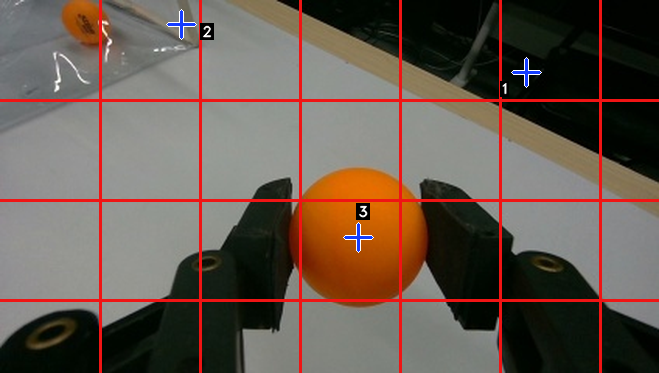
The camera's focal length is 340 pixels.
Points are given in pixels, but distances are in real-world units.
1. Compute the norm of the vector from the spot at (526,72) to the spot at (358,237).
195.0 centimeters
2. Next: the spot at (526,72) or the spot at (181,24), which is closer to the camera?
the spot at (181,24)
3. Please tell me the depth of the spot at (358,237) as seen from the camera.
8.0 centimeters
